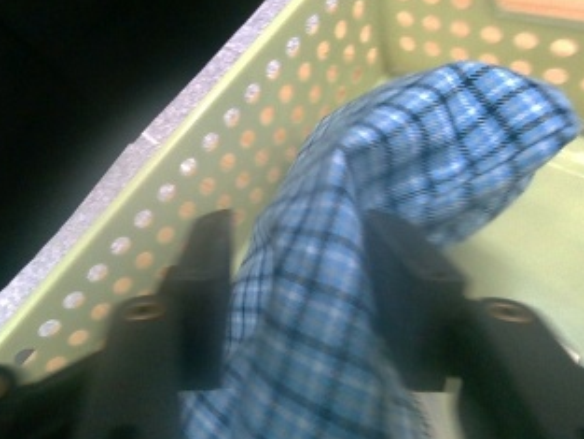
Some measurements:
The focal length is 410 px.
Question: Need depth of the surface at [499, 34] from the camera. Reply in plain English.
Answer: It's roughly 18.8cm from the lens.

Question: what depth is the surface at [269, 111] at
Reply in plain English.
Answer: That's 19.6cm.

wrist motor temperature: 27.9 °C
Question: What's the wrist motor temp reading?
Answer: The wrist motor temperature reads 27.9 °C.

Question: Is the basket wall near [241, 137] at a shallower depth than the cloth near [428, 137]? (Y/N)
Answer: N

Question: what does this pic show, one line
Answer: A dark two-fingered gripper with a blue checked cloth between its fingers, at a yellow-green basket with holes in its sides.

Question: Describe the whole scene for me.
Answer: A blue and black checked cloth is between two dark gripper fingers, over a pale yellow-green plastic basket with rows of round holes in its walls. A light grey speckled edge runs outside the basket, and the top left corner is very dark. The image is a bit blurry, especially near the gripper.

